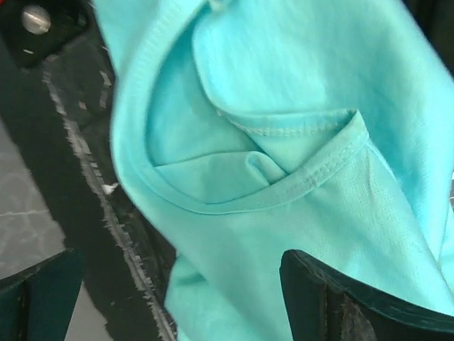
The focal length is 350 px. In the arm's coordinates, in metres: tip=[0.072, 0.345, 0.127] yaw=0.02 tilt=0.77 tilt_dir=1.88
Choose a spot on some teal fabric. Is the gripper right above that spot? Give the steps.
Teal fabric: at (281, 124)
Going straight down, the gripper lands at: (212, 228)
Error right in the image ≈ 0.038 m
Error up in the image ≈ 0.061 m
Image right, in the arm's axes = (cos(yaw), sin(yaw)) = (cos(0.02), sin(0.02)) = (1.000, 0.020)
Image up, in the arm's axes = (-sin(yaw), cos(yaw)) = (-0.020, 1.000)
Move = error right · image right + error up · image up = 0.038 · (1.000, 0.020) + 0.061 · (-0.020, 1.000) = (0.037, 0.062) m
Target = tip + move = (0.072, 0.345) + (0.037, 0.062) = (0.109, 0.407) m
Length of the move = √(0.037² + 0.062²) = 0.072 m
Lined up (within 0.02 m)? 0.072 ≥ 0.02, so no
